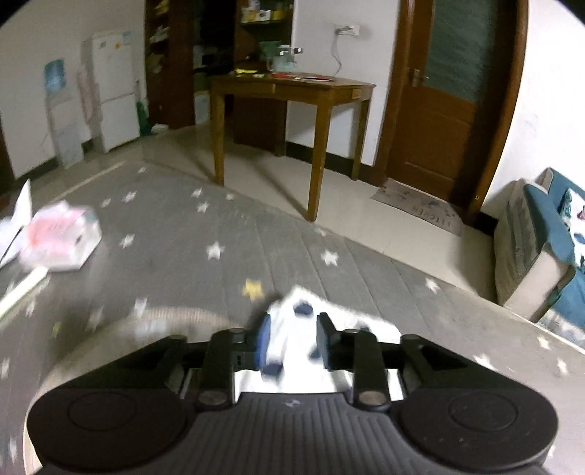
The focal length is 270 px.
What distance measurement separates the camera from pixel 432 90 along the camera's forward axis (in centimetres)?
149.7

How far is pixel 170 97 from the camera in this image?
106.81 inches

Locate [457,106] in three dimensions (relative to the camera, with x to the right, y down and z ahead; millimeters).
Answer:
(1172, -1044, 1456)

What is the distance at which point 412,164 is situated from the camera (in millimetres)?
1890

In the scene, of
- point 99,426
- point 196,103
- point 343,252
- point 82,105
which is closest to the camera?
point 99,426

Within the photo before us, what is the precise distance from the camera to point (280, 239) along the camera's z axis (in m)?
0.359

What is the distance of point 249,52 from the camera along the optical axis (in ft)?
6.502

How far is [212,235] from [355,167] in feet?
5.964

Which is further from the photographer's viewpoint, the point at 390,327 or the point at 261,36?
the point at 261,36

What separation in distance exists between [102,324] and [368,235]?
56.20 inches

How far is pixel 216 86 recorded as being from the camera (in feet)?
4.418

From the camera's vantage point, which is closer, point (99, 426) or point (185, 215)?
point (99, 426)

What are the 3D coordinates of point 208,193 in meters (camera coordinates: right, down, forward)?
(-0.142, -0.103, 0.442)

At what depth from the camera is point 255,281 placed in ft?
0.989

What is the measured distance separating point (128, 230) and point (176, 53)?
329.8 cm

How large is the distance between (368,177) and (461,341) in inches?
75.31

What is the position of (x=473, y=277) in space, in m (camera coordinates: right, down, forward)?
(1.012, 0.131, 1.275)

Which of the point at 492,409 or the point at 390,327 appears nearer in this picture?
the point at 492,409

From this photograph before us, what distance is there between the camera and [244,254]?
33.4 cm

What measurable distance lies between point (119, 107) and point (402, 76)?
2.846m

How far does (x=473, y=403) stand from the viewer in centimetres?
4.5

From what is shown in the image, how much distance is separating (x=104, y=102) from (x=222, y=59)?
1.484 metres

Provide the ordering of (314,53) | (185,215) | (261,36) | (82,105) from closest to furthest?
1. (185,215)
2. (314,53)
3. (261,36)
4. (82,105)
